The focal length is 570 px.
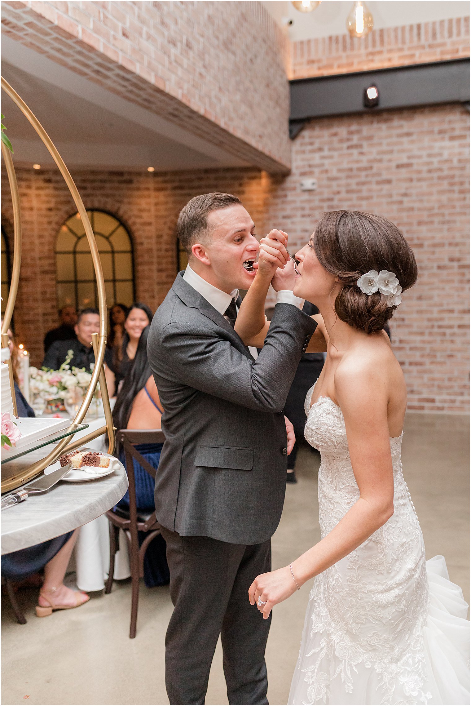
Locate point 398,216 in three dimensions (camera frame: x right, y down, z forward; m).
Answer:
(2.17, -1.82, 7.65)

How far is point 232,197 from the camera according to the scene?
1704mm

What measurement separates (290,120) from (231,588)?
7192 millimetres

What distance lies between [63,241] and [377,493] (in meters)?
8.20

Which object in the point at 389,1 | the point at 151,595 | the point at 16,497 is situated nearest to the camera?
the point at 16,497

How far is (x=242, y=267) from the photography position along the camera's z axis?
1674mm

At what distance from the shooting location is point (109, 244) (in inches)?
351

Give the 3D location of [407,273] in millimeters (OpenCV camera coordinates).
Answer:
(452, -208, 1500)

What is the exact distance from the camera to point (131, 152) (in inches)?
300

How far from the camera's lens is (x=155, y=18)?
4.30 meters

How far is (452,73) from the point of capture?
7078mm

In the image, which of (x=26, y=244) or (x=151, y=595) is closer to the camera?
(x=151, y=595)

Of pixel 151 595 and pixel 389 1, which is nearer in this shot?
pixel 151 595

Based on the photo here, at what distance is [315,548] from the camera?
1312 mm

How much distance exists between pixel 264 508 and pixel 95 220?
793 centimetres

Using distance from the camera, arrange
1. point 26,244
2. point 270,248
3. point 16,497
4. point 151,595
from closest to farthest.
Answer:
1. point 16,497
2. point 270,248
3. point 151,595
4. point 26,244

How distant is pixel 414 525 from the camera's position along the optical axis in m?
1.59

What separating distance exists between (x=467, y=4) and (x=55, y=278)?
6.65 meters

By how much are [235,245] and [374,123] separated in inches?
265

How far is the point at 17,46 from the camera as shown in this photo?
3908 mm

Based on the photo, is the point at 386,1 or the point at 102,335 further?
the point at 386,1

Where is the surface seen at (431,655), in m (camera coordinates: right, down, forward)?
(0.52, 0.81, 1.53)

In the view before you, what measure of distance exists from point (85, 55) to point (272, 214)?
4.63 metres
